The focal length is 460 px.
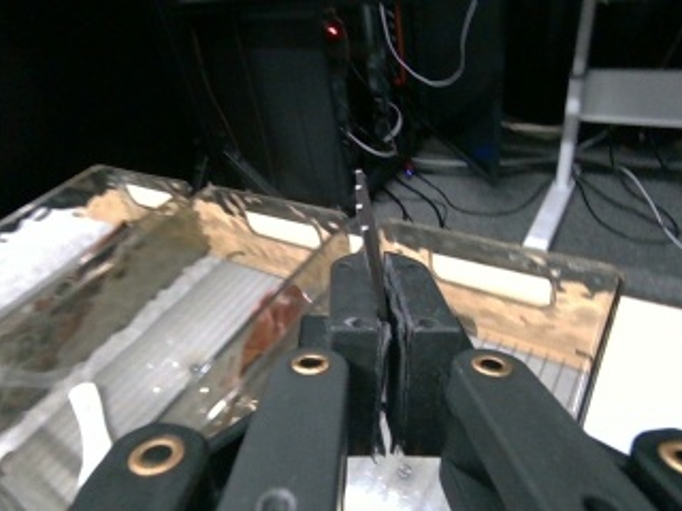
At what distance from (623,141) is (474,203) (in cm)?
58.6

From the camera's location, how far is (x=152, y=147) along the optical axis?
3.667ft

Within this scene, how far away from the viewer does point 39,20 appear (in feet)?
2.682

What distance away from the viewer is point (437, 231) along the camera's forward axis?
1.039 ft

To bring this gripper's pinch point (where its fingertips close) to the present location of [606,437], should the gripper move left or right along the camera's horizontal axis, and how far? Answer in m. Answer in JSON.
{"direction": "right", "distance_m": 0.146}

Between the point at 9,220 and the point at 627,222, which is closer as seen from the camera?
the point at 9,220

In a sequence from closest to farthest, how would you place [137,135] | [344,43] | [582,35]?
[137,135] < [582,35] < [344,43]

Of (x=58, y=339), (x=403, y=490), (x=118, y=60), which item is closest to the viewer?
(x=403, y=490)

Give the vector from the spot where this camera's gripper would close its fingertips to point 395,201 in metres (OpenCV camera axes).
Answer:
(0.188, -0.201, 1.559)

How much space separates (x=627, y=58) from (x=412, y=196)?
2.601ft

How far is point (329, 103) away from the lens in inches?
53.92

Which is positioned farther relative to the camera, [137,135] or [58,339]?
[137,135]

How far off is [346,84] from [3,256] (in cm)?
131.7

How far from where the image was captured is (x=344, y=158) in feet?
4.965

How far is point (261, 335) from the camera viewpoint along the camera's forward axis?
0.939 ft

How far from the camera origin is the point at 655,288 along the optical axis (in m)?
1.179

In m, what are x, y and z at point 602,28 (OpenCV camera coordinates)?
(0.810, -0.706, 1.453)

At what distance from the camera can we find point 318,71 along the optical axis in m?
1.316

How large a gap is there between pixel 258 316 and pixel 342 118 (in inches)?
50.02

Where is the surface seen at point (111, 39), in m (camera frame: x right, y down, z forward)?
(-0.483, -0.456, 0.957)

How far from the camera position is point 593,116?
1.435 m

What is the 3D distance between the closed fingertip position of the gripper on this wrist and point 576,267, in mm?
203

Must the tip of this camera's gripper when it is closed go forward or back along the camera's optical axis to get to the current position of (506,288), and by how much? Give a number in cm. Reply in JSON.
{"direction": "forward", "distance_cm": 20.3}

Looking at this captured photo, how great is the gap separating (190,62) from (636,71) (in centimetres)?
132.1

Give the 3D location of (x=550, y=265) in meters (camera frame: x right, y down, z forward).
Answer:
(0.125, 0.006, 0.279)

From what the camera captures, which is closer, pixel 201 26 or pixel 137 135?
pixel 137 135

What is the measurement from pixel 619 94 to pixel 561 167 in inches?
10.12
